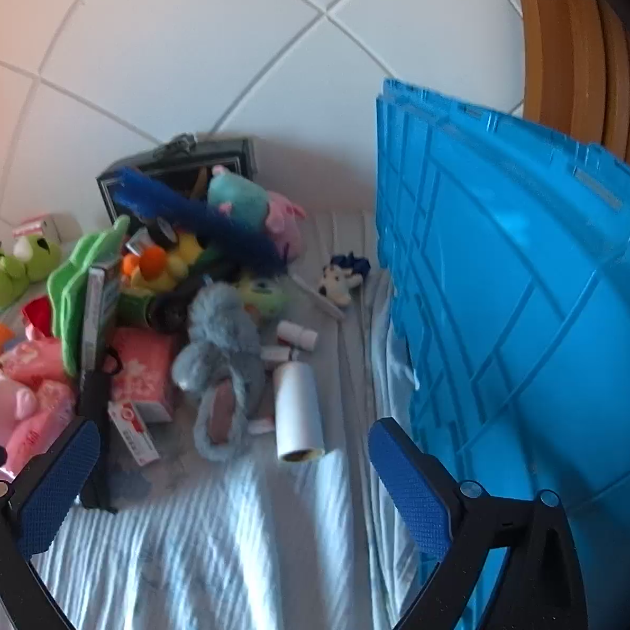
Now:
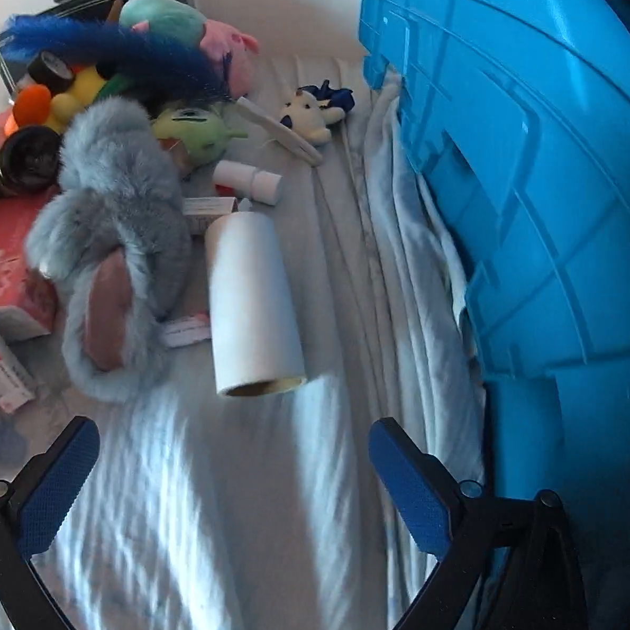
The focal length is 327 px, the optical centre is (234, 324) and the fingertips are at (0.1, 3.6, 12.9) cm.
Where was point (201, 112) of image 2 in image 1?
[268, 283]
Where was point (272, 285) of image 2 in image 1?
[309, 402]
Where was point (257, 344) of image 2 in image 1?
[300, 431]
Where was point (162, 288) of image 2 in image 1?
[250, 402]
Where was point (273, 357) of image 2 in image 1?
[308, 439]
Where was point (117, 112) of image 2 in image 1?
[227, 297]
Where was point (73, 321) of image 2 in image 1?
[202, 416]
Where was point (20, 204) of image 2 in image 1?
[150, 336]
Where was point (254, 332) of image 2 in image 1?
[298, 425]
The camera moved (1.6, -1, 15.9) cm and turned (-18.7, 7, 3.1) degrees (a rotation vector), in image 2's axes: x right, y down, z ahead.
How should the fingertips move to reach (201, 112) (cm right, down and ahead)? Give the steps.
Same point in image 1: (268, 283)
Lens distortion: too large to triangulate
Estimated depth ~ 23.3 cm
Right of the camera ~ -2.8 cm
Down from the camera ~ -17.8 cm
From the fingertips = (right, down, depth) - fingertips = (-2.8, -17.8, 23.3) - (0.1, 3.6, 12.9) = (-2.9, -21.4, 10.4) cm
Would closing now pinch that exact spot? no
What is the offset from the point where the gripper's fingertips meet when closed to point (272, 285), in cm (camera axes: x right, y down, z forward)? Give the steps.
Same point in image 1: (309, 402)
Lens distortion: small
Corrected for the turn = (309, 402) rotated by (18.7, -7, -3.1) degrees = (268, 290)
Disparity in y = 290 - 285 = 5 px, too small to triangulate
Estimated depth ~ 16.3 cm
Right of the camera = (x - centre x) * depth / focal length = (272 - 234) * 16.3 / 327 = 1.9 cm
Down from the camera = (y - centre y) * depth / focal length = (285 - 324) * 16.3 / 327 = -1.9 cm
From the fingertips = (right, down, depth) - fingertips = (1.9, -1.9, 16.3) - (0.1, 3.6, 12.9) = (1.8, -5.5, 3.4) cm
Would closing now pinch that exact spot? no
